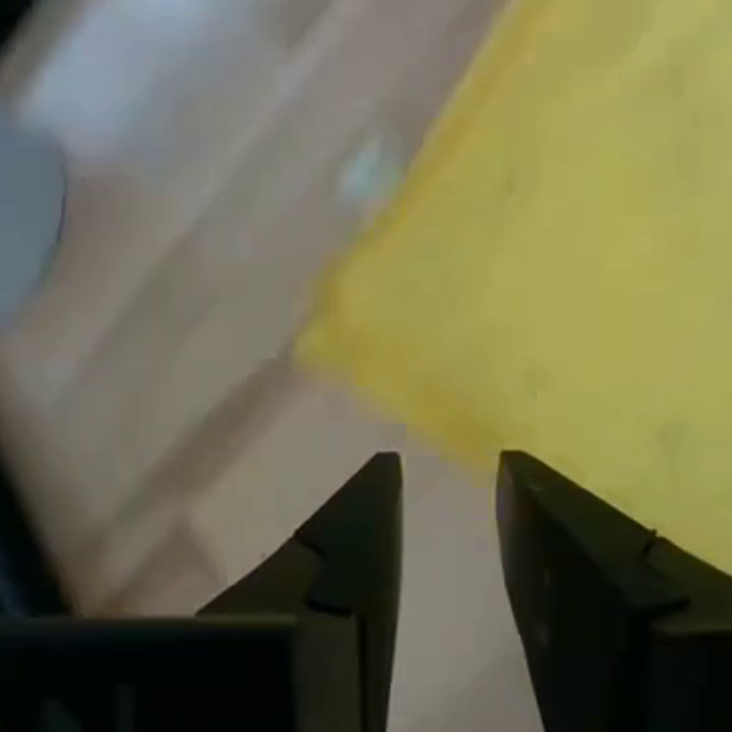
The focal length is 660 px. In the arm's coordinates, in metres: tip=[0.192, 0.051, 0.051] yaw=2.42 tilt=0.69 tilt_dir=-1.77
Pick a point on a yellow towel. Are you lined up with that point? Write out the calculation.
Yellow towel: at (680, 285)
Going straight down, the gripper lands at: (516, 499)
Offset right in the picture ≈ 0.043 m
Offset up in the picture ≈ 0.050 m
Picture right, in the arm's axes = (cos(yaw), sin(yaw)) = (cos(2.42), sin(2.42)) = (-0.751, 0.661)
Picture up, in the arm's axes = (-sin(yaw), cos(yaw)) = (-0.661, -0.751)
Move = offset right * picture right + offset up * picture up = 0.043 * (-0.751, 0.661) + 0.050 * (-0.661, -0.751) = (-0.065, -0.009) m
Goal = tip + move = (0.192, 0.051) + (-0.065, -0.009) = (0.127, 0.042) m
Length of the move = sqrt((-0.065)^2 + (-0.009)^2) = 0.066 m
Lined up (within 0.02 m)? 0.066 >= 0.02, so no
